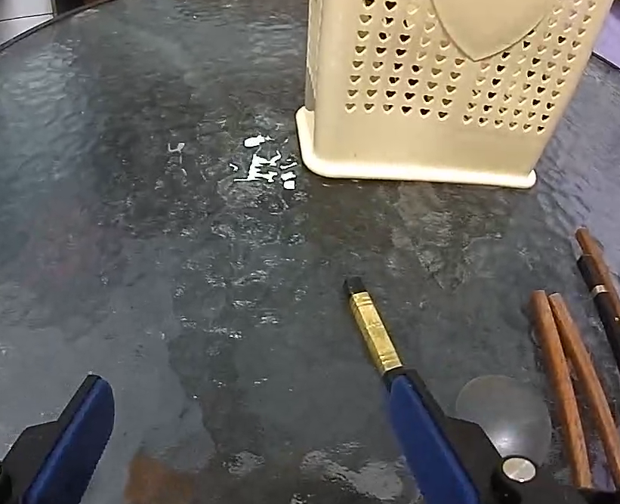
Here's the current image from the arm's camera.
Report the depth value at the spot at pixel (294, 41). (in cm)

About 34.1 centimetres from the camera.

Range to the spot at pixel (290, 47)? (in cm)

Looks like 33.2 centimetres.

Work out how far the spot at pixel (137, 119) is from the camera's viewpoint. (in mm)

247 millimetres from the camera.

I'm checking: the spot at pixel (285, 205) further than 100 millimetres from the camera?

yes

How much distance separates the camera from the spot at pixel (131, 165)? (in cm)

Roughly 21.9 centimetres from the viewpoint.

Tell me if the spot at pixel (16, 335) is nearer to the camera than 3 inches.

no

